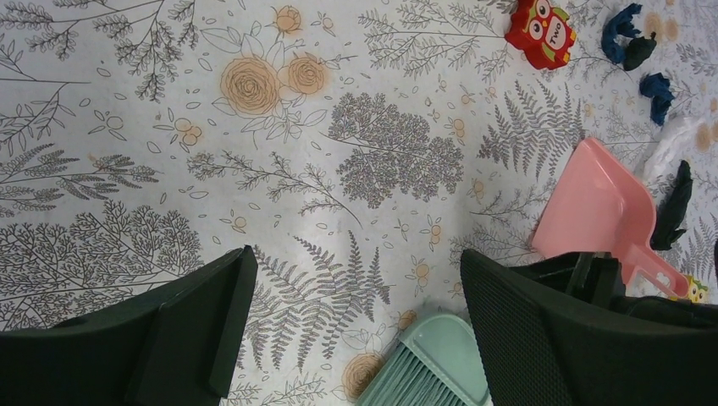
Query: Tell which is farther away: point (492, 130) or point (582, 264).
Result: point (492, 130)
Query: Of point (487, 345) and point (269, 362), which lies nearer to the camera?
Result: point (487, 345)
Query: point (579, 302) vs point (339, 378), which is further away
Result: point (339, 378)
